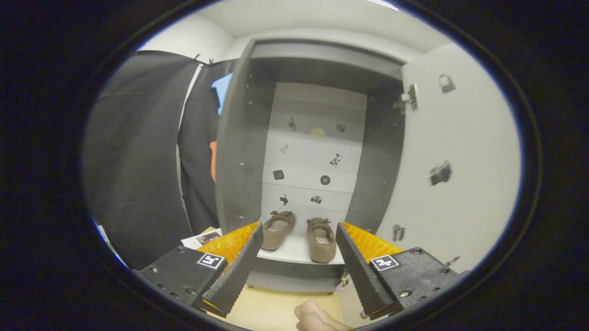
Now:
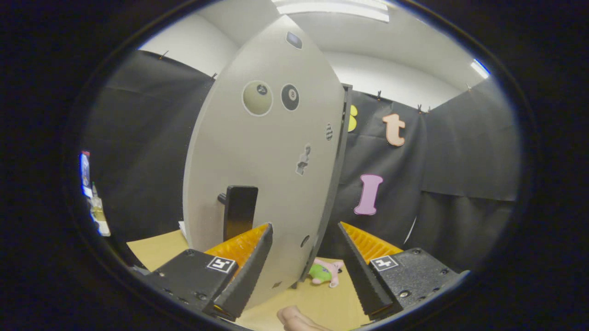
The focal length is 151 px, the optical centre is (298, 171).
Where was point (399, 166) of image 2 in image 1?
hidden
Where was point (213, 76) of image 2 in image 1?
[196, 57]
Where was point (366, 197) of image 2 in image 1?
hidden
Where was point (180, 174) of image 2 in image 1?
[170, 177]
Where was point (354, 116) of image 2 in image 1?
hidden
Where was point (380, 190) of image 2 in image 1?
hidden
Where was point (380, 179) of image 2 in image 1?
hidden
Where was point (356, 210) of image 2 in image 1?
hidden
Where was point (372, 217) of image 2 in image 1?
hidden
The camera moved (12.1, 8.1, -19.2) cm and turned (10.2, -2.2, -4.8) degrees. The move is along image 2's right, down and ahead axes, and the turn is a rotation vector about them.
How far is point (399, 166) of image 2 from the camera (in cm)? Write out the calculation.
Same point in image 1: hidden, so can't triangulate
Estimated depth ≈ 82.7 cm
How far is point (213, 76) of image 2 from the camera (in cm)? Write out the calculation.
Same point in image 1: (196, 57)
Lens distortion: too large to triangulate
Estimated depth ≈ 92.8 cm
